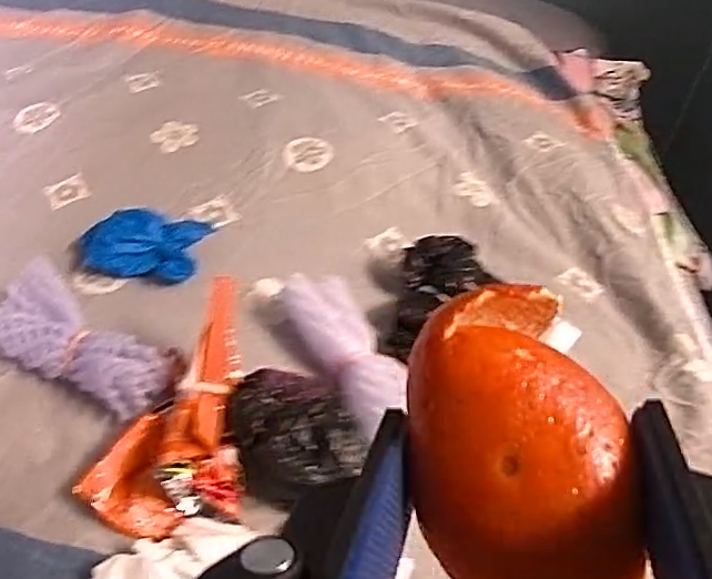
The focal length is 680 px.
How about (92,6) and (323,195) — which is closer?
(323,195)

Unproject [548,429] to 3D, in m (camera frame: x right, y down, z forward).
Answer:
(0.029, 0.022, 0.102)

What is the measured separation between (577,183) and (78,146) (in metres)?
0.48

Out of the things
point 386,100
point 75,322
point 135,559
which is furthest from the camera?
point 386,100

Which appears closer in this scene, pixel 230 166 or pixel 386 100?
pixel 230 166

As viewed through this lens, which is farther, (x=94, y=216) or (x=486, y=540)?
(x=94, y=216)

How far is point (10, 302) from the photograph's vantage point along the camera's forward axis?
0.40 m

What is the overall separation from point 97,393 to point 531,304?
0.30m

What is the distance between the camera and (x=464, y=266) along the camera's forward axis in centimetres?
48.5

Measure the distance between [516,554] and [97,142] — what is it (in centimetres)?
59.1

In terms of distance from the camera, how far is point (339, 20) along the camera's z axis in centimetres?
86.8

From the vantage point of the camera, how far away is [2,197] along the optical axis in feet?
1.70

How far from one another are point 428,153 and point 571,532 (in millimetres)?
582

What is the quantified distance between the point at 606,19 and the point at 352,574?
1.76 m

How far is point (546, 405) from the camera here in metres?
0.10

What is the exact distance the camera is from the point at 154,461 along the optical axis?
34.0 cm

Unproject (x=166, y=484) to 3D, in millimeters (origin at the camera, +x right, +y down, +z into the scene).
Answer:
(-94, 92, 313)

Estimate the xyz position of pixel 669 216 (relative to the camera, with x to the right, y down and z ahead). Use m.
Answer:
(0.336, -0.078, 0.678)

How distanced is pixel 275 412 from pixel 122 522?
0.323ft

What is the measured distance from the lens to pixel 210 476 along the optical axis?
323mm

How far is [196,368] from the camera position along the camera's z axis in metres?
0.36

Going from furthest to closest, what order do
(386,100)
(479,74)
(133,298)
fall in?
(479,74) → (386,100) → (133,298)

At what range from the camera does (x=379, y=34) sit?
0.86 metres
